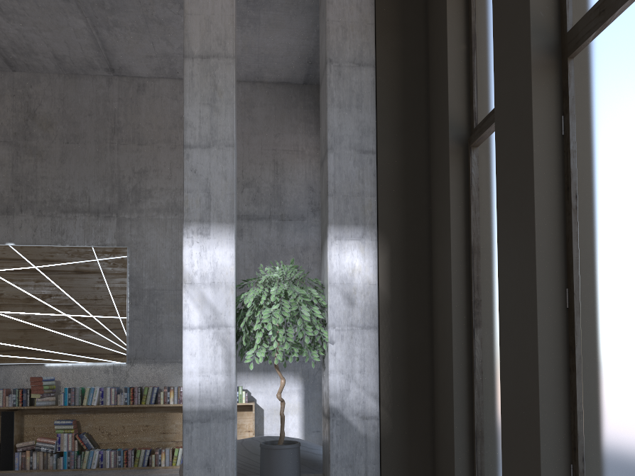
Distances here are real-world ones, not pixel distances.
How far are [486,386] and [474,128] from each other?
6.24ft

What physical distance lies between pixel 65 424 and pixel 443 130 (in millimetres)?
5738

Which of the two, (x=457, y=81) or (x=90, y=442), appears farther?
(x=90, y=442)

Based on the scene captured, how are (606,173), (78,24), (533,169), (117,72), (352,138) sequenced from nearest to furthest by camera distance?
(606,173), (533,169), (352,138), (78,24), (117,72)

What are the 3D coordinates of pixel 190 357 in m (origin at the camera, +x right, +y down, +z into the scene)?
(-0.99, 0.93, 4.78)

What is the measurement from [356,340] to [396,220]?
1.04 metres

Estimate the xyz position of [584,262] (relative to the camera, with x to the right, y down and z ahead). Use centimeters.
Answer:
(135, 13, 315)

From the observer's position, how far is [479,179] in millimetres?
4676

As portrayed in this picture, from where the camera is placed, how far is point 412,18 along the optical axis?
216 inches

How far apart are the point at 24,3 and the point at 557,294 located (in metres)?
6.39

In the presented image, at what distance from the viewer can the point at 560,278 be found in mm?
3237

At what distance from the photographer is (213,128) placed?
515 cm

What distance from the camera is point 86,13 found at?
7.20m

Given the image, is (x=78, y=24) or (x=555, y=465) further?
(x=78, y=24)

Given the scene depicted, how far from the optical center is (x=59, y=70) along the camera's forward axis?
8.53 meters

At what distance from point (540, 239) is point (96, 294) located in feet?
20.7

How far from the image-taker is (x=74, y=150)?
332 inches

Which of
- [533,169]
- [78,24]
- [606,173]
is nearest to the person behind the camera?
[606,173]

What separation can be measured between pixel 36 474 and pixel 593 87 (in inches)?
279

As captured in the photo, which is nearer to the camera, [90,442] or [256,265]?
[90,442]

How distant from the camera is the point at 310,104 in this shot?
890cm

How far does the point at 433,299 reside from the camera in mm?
5018

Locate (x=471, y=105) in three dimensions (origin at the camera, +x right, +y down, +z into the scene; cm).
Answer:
(115, -98, 484)
